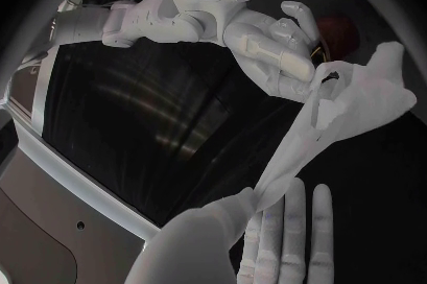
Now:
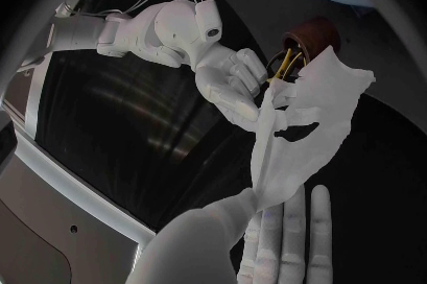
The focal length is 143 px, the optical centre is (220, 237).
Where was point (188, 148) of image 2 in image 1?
[196, 146]
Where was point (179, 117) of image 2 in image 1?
[187, 114]
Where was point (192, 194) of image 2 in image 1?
[200, 192]
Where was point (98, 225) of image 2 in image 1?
[105, 221]
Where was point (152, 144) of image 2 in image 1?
[160, 141]
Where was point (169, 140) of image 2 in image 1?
[177, 137]
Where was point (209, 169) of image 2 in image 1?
[217, 167]
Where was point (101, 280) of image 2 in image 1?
[107, 277]
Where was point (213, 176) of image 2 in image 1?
[221, 175]
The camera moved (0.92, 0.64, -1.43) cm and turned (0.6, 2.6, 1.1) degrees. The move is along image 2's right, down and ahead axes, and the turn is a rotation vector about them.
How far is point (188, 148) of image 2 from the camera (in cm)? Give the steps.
Same point in image 1: (196, 146)
Lens distortion: too large to triangulate
Depth ≈ 107.0 cm
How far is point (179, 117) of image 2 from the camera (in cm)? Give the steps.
Same point in image 1: (187, 114)
Lens distortion: too large to triangulate
Depth ≈ 90.4 cm
